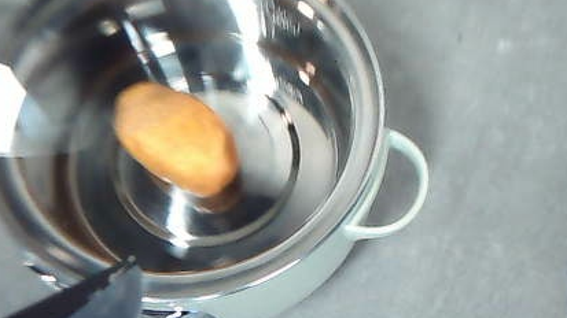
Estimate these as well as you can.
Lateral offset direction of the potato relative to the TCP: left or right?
Left.
